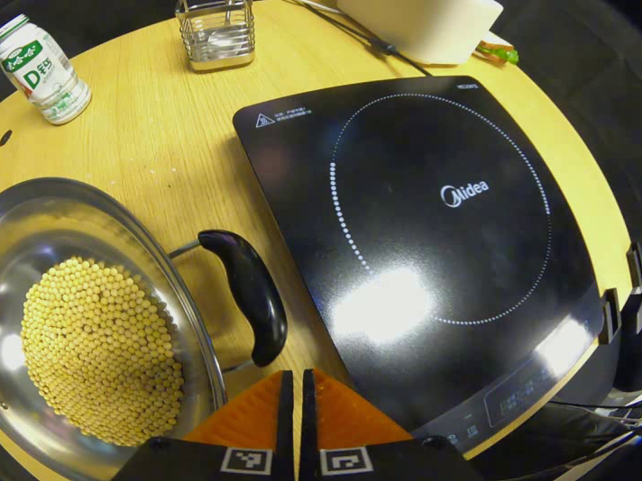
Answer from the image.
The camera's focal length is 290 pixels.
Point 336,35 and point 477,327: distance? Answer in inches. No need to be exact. 16 in
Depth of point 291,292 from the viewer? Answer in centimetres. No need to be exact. 20 cm
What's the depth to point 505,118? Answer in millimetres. 219 mm
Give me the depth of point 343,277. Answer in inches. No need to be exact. 6 in
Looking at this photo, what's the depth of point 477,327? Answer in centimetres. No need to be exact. 17 cm
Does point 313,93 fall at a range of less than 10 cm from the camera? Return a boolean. false
